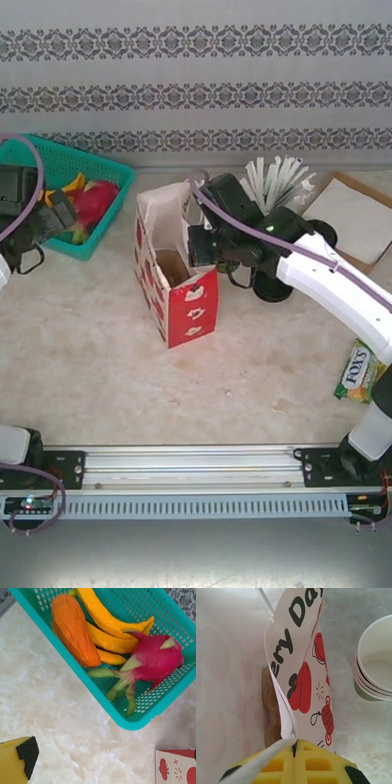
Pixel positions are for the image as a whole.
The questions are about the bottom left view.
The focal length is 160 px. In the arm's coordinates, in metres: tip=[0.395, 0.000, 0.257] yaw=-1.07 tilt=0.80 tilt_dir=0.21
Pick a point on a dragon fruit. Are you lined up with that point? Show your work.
Dragon fruit: at (155, 661)
Going straight down, the gripper lands at: (80, 740)
Error right in the picture ≈ 0.118 m
Error up in the picture ≈ 0.140 m
Picture right, in the arm's axes = (cos(yaw), sin(yaw)) = (cos(-1.07), sin(-1.07)) = (0.480, -0.877)
Picture up, in the arm's axes = (-sin(yaw), cos(yaw)) = (0.877, 0.480)
Move = error right * picture right + error up * picture up = 0.118 * (0.480, -0.877) + 0.140 * (0.877, 0.480) = (0.179, -0.036) m
Goal = tip + move = (0.395, 0.000) + (0.179, -0.036) = (0.574, -0.036) m
Distance to move = sqrt(0.179^2 + (-0.036)^2) = 0.183 m
Lined up (within 0.02 m)? 0.183 >= 0.02, so no
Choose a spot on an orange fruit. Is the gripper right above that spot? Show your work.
Orange fruit: at (73, 628)
Going straight down, the gripper lands at: (80, 740)
Error right in the picture ≈ -0.034 m
Error up in the picture ≈ 0.191 m
Picture right, in the arm's axes = (cos(yaw), sin(yaw)) = (cos(-1.07), sin(-1.07)) = (0.480, -0.877)
Picture up, in the arm's axes = (-sin(yaw), cos(yaw)) = (0.877, 0.480)
Move = error right * picture right + error up * picture up = -0.034 * (0.480, -0.877) + 0.191 * (0.877, 0.480) = (0.151, 0.121) m
Goal = tip + move = (0.395, 0.000) + (0.151, 0.121) = (0.546, 0.121) m
Distance to move = sqrt(0.151^2 + 0.121^2) = 0.193 m
Lined up (within 0.02 m)? 0.193 >= 0.02, so no
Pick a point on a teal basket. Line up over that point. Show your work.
Teal basket: at (191, 657)
Going straight down, the gripper lands at: (80, 740)
Error right in the picture ≈ 0.222 m
Error up in the picture ≈ 0.175 m
Picture right, in the arm's axes = (cos(yaw), sin(yaw)) = (cos(-1.07), sin(-1.07)) = (0.480, -0.877)
Picture up, in the arm's axes = (-sin(yaw), cos(yaw)) = (0.877, 0.480)
Move = error right * picture right + error up * picture up = 0.222 * (0.480, -0.877) + 0.175 * (0.877, 0.480) = (0.260, -0.111) m
Goal = tip + move = (0.395, 0.000) + (0.260, -0.111) = (0.655, -0.111) m
Distance to move = sqrt(0.260^2 + (-0.111)^2) = 0.283 m
Lined up before the move (within 0.02 m)? 0.283 >= 0.02, so no
